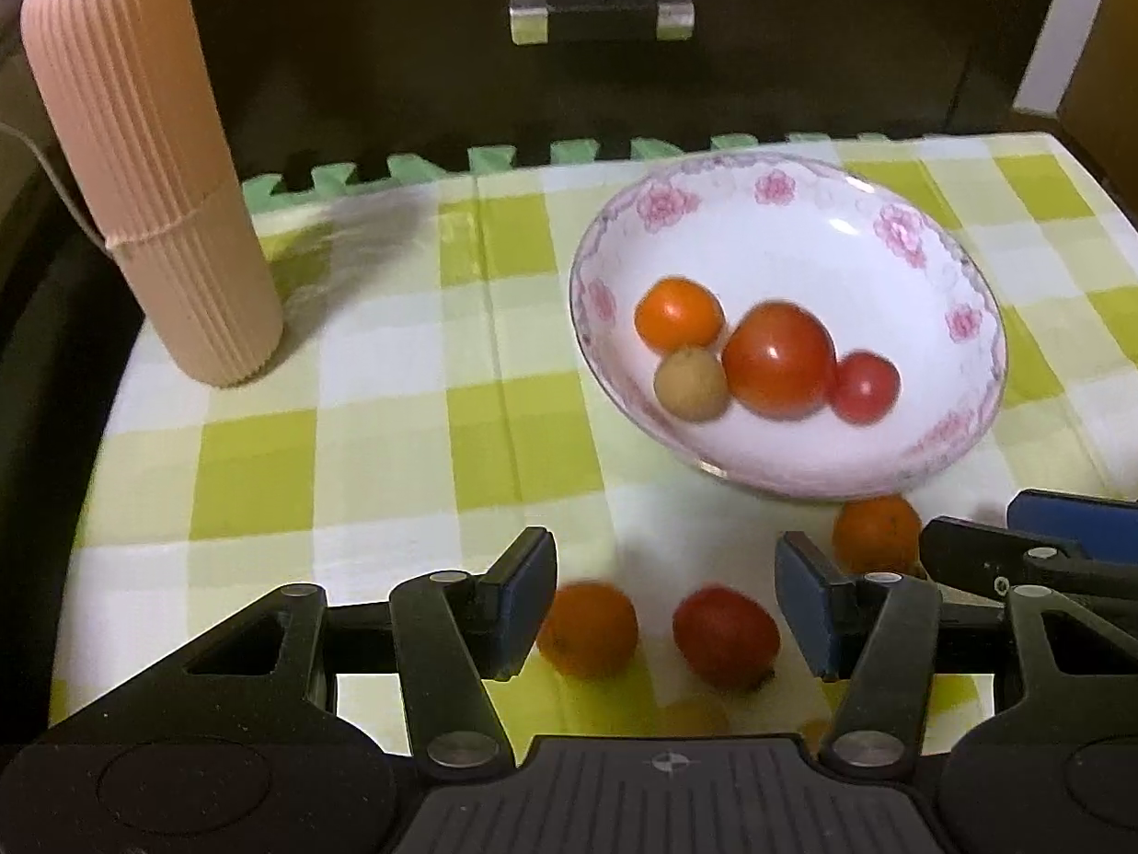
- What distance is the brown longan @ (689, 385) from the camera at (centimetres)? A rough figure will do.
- About 24 centimetres
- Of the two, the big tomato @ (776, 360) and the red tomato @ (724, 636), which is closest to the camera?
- The red tomato
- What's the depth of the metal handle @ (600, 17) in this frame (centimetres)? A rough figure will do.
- About 30 centimetres
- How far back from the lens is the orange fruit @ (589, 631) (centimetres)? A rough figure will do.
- About 20 centimetres
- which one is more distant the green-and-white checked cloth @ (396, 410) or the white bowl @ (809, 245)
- The white bowl
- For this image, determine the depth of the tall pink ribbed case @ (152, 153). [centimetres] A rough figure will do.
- About 16 centimetres
